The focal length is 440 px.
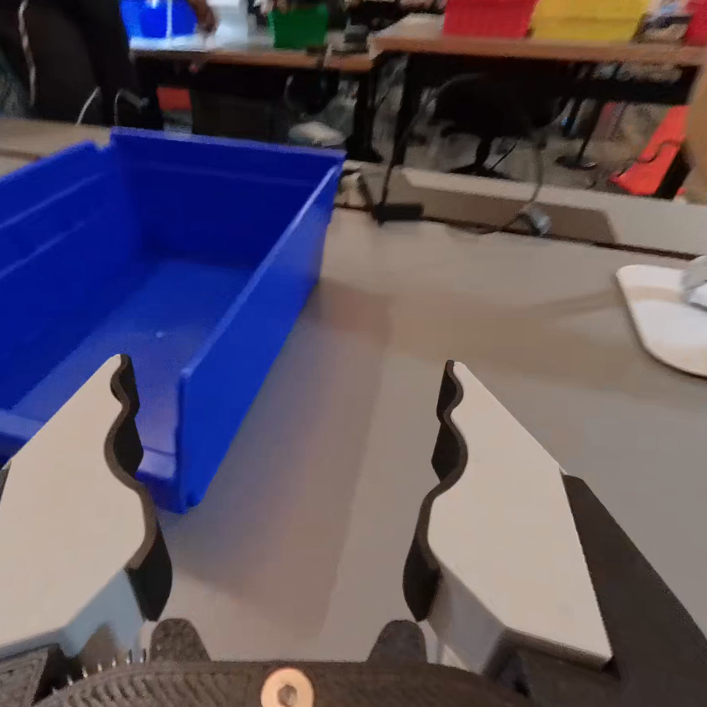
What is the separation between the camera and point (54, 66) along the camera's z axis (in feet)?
3.35

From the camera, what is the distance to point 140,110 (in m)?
1.29

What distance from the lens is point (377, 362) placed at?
0.33 meters

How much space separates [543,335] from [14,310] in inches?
15.86

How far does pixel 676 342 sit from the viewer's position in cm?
38.2

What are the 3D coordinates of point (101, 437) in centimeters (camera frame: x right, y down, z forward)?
(-5.5, 1.8, 8.7)

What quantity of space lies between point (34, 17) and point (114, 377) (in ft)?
4.33

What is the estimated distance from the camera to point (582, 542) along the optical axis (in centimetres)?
7.6

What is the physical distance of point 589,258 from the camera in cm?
49.4

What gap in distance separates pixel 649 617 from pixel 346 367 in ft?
0.87

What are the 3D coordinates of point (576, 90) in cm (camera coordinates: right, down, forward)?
(68.3, -81.8, 161.4)

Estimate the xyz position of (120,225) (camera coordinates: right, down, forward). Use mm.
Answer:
(-217, -116, 393)

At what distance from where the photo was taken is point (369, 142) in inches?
82.43

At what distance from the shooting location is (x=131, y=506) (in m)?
0.07

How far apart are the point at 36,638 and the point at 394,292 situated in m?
0.38

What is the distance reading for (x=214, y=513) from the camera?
218 mm
